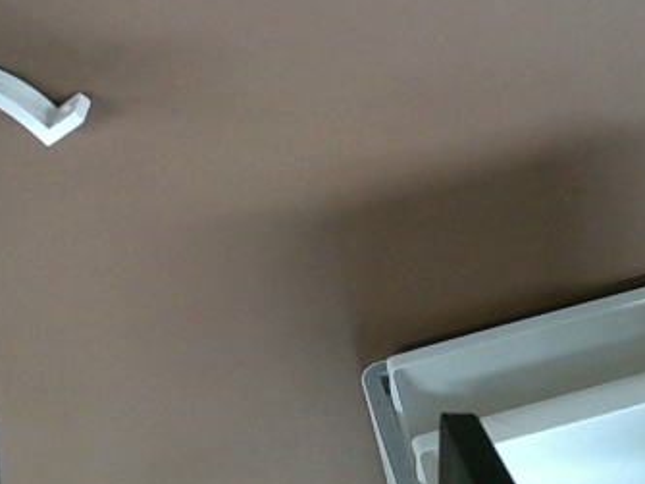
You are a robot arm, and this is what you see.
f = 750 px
Can you tell me the distance from the gripper's fingers to the drawer seen at x=572, y=351?
(a) 802 millimeters
(b) 412 millimeters
b

